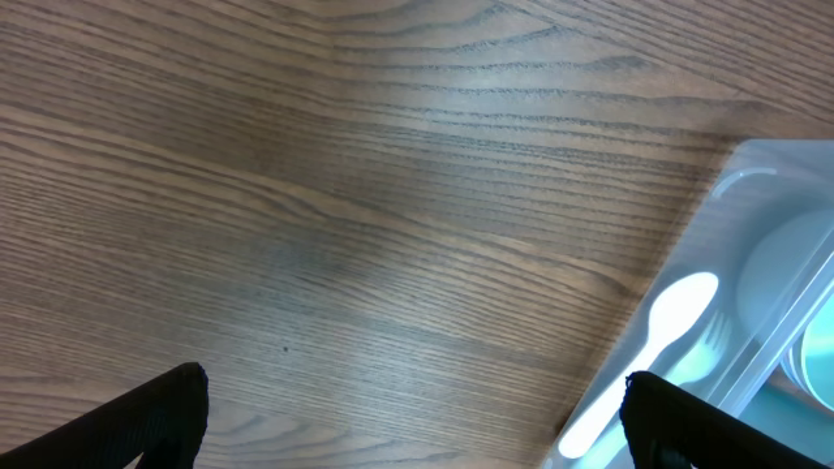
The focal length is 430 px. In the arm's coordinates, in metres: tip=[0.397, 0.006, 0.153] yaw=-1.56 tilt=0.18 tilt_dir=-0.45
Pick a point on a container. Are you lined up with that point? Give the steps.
Container: at (747, 280)
Spot straight below the gripper: (394, 214)
Offset right in the picture ≈ 0.230 m
Offset up in the picture ≈ -0.045 m
Picture right, in the arm's axes = (cos(yaw), sin(yaw)) = (cos(-1.56), sin(-1.56)) = (0.011, -1.000)
Picture up, in the arm's axes = (-sin(yaw), cos(yaw)) = (1.000, 0.011)
Move = offset right × picture right + offset up × picture up = 0.230 × (0.011, -1.000) + (-0.045) × (1.000, 0.011) = (-0.042, -0.230) m
Goal = tip + move = (0.397, 0.006) + (-0.042, -0.230) = (0.355, -0.224) m
Distance to move = √((-0.042)² + (-0.230)²) = 0.234 m
Lined up (within 0.02 m)? 0.234 ≥ 0.02, so no
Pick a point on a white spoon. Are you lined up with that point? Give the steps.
White spoon: at (666, 326)
Spot straight below the gripper: (394, 214)
Offset right in the picture ≈ 0.182 m
Offset up in the picture ≈ -0.079 m
Picture right, in the arm's axes = (cos(yaw), sin(yaw)) = (cos(-1.56), sin(-1.56)) = (0.011, -1.000)
Picture up, in the arm's axes = (-sin(yaw), cos(yaw)) = (1.000, 0.011)
Move = offset right × picture right + offset up × picture up = 0.182 × (0.011, -1.000) + (-0.079) × (1.000, 0.011) = (-0.077, -0.183) m
Goal = tip + move = (0.397, 0.006) + (-0.077, -0.183) = (0.320, -0.177) m
Distance to move = √((-0.077)² + (-0.183)²) = 0.199 m
Lined up (within 0.02 m)? 0.199 ≥ 0.02, so no
